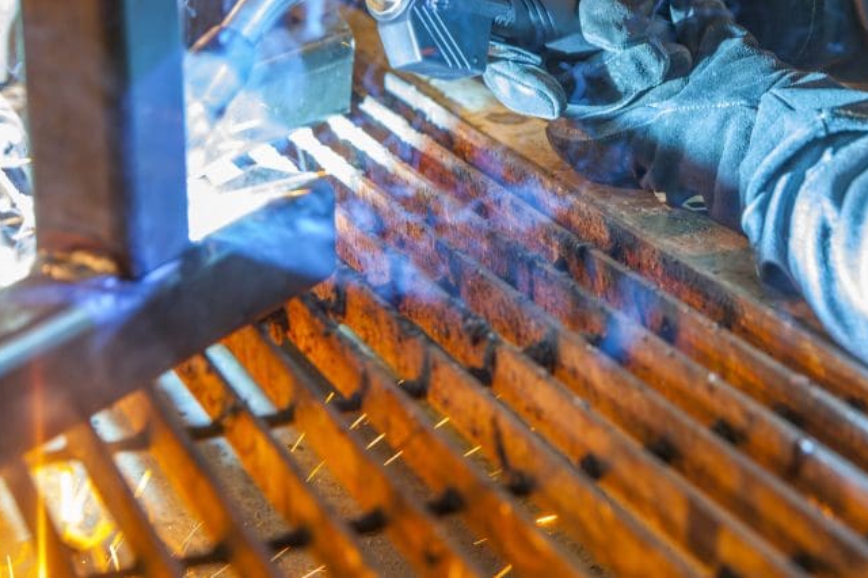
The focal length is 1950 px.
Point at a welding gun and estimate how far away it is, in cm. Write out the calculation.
Position in the image: (403, 11)
Endpoints: (198, 42), (575, 0)
Apparent span = √((575 − 198)² + (42 − 0)²) = 379 px
True span ≈ 18.8 cm
Depth = focal length × true span ÷ apparent span = 1950 × 18.8 ÷ 379 = 96.7 cm
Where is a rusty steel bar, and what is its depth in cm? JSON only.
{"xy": [768, 329], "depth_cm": 91.3}
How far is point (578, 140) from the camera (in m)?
1.078
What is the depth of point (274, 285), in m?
0.893
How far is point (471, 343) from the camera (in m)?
0.921
